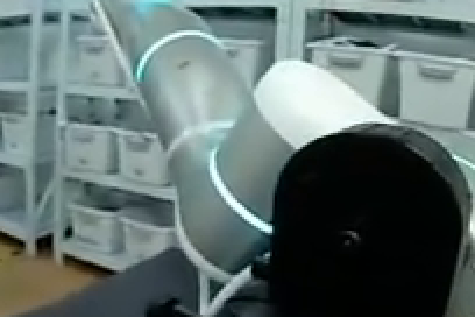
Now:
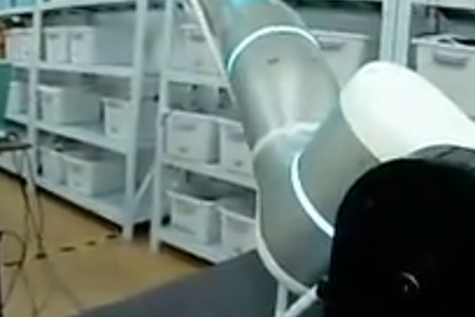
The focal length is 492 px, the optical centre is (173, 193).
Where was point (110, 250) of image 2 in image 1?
[15, 266]
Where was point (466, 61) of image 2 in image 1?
[362, 62]
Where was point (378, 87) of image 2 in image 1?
[290, 81]
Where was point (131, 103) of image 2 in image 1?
[28, 118]
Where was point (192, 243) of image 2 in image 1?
[95, 254]
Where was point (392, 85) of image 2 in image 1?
[303, 79]
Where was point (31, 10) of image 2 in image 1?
out of view
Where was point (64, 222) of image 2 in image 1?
out of view
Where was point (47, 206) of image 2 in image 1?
out of view
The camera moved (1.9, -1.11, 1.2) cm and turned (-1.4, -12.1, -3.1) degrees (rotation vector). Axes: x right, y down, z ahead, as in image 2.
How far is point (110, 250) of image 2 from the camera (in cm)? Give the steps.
In image 1: (15, 266)
Lens distortion: too large to triangulate
Depth by eye ≈ 245.3 cm
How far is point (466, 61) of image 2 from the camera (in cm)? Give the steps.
In image 1: (362, 62)
Lens distortion: too large to triangulate
Depth by eye ≈ 135.8 cm
